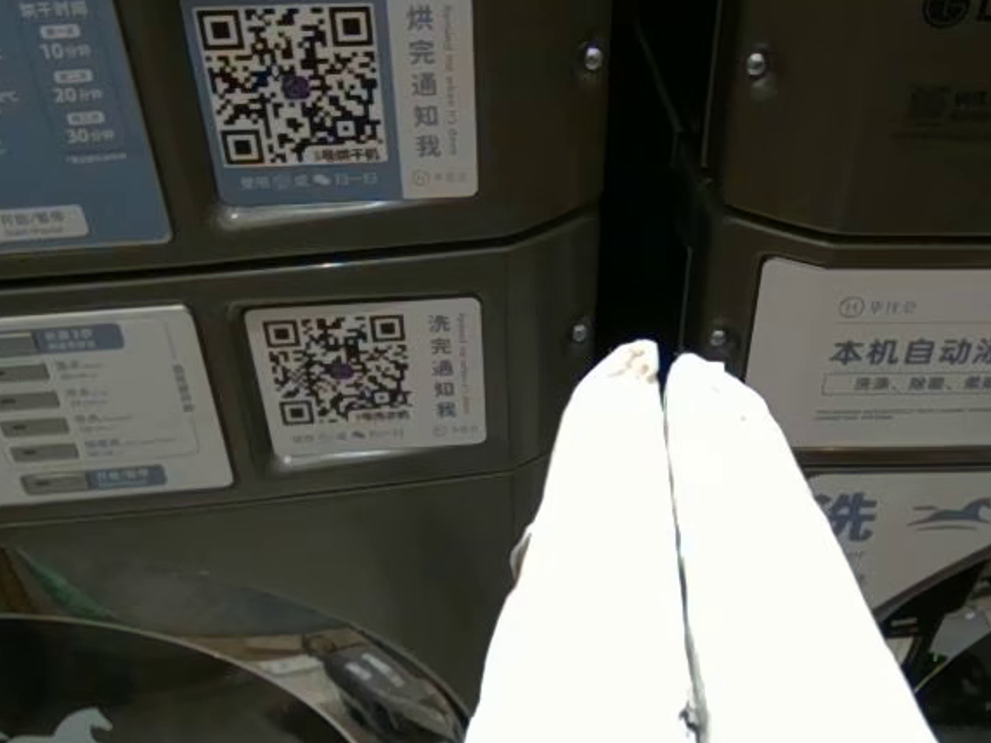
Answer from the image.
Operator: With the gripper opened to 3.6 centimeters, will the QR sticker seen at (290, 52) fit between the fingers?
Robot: no
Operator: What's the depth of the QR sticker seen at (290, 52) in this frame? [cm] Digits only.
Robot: 40.8
